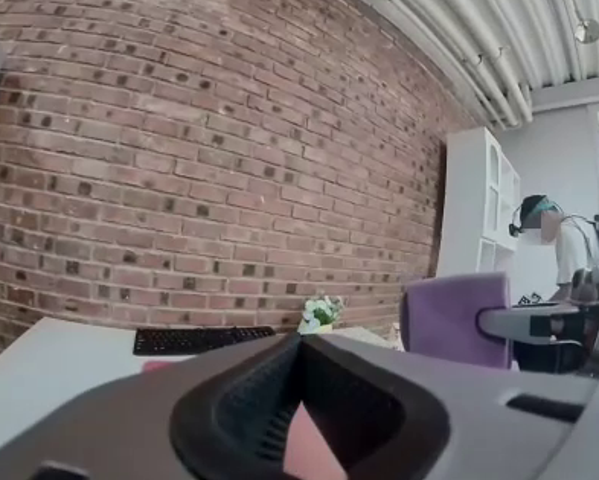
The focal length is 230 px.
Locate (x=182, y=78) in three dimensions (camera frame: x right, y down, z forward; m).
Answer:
(-0.384, -0.520, 0.598)

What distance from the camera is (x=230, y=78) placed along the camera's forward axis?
26.56 inches

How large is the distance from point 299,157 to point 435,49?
1.487m

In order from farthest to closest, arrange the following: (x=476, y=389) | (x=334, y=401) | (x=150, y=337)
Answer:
(x=150, y=337)
(x=334, y=401)
(x=476, y=389)

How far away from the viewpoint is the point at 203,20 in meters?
0.588

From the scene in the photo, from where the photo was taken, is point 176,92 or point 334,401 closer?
point 334,401

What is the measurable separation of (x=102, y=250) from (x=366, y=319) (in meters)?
1.125

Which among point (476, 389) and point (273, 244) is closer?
point (476, 389)

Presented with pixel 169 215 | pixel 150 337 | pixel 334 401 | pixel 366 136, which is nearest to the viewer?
pixel 334 401

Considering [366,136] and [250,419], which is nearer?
[250,419]

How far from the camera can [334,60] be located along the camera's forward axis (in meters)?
0.874

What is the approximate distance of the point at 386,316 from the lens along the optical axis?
3.902 ft

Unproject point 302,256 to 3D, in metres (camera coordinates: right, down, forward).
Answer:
(0.012, 0.065, 0.887)

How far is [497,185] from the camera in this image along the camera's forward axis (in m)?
1.186

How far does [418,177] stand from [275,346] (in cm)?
139.5

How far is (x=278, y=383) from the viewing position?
8.9cm

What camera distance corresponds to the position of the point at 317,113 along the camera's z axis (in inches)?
33.81

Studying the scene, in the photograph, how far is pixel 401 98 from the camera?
1.120 meters

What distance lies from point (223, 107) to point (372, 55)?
35.74 inches

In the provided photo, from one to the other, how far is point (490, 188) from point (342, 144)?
971mm

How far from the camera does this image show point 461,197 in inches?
47.30

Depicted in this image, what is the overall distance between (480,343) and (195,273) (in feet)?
2.377

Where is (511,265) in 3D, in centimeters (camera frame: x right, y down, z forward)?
(186.6, 25.6, 160.7)
